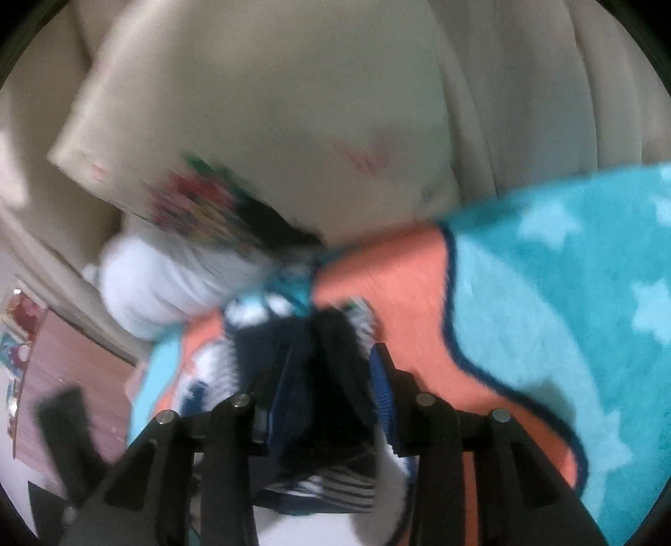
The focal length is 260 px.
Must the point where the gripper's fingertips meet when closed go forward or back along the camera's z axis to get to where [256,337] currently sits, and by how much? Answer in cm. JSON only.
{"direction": "forward", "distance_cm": 4.1}

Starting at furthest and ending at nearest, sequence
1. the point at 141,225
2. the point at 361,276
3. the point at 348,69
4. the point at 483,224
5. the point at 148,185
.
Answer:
the point at 141,225 > the point at 361,276 > the point at 483,224 > the point at 148,185 > the point at 348,69

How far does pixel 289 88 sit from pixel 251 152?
0.150 ft

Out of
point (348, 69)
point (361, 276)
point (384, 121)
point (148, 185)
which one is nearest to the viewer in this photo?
point (348, 69)

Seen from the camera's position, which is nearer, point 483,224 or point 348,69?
point 348,69

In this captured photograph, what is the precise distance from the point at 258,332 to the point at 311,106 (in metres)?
0.15

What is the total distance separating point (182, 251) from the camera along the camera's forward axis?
0.30 meters

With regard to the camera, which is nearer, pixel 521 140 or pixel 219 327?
pixel 521 140

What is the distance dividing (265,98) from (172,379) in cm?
41.1

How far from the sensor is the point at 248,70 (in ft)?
0.29

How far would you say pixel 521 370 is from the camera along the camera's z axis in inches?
4.63

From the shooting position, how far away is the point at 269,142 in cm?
12.9

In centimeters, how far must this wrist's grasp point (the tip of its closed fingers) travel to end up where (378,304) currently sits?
8.6

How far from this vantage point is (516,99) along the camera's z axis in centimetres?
12.9

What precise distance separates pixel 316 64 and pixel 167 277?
306mm

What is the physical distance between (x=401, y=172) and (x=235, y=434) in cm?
17.8

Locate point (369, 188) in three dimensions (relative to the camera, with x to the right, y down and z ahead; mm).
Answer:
(26, -67, 174)

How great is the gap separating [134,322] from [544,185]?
1.979 ft

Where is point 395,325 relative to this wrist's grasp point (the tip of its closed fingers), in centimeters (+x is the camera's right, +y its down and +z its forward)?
(4.5, -0.5, 5.8)

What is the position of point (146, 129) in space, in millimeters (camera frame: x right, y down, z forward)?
(-117, -95, 108)

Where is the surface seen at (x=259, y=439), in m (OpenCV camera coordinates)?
(-0.023, 0.048, 0.066)

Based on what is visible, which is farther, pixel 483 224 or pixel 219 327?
pixel 219 327

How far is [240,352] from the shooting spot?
0.550 feet

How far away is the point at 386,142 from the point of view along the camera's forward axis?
142 millimetres

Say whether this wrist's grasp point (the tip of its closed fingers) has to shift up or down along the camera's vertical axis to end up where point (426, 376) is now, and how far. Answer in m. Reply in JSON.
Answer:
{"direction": "down", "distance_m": 0.024}

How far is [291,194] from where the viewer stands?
0.17m

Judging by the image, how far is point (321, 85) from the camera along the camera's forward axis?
0.340 ft
